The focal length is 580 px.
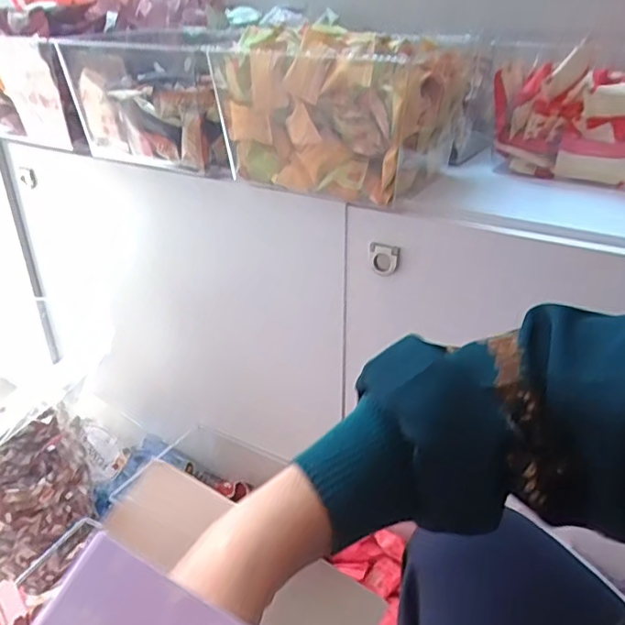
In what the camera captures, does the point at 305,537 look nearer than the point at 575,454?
Yes

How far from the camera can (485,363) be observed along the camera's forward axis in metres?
0.306

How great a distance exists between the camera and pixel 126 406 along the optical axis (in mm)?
1100

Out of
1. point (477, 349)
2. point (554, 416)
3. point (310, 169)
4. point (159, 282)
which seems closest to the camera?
point (554, 416)

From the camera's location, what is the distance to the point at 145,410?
107.9 cm

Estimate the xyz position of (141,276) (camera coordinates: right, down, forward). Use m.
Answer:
(-0.280, -0.059, 0.955)

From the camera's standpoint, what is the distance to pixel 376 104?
57.4 centimetres

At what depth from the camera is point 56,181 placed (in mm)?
931

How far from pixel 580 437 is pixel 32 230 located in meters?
0.980

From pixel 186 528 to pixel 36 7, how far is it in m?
0.800

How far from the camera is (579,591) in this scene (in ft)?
1.471

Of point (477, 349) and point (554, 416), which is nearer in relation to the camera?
point (554, 416)

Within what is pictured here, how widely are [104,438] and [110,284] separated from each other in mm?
266

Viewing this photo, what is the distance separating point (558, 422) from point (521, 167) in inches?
20.45

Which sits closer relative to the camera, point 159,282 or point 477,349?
point 477,349

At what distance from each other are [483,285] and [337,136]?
22.7 cm

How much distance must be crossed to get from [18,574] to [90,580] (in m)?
0.696

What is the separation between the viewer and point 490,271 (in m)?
0.625

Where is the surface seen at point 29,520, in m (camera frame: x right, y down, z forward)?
(-0.372, 0.273, 0.768)

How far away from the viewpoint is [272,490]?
0.267m

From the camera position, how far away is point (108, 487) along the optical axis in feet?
3.180

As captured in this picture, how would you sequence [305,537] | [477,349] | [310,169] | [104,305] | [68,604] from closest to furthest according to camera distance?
[68,604] → [305,537] → [477,349] → [310,169] → [104,305]

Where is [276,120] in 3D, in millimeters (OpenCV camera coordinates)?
(-40, -211, 640)
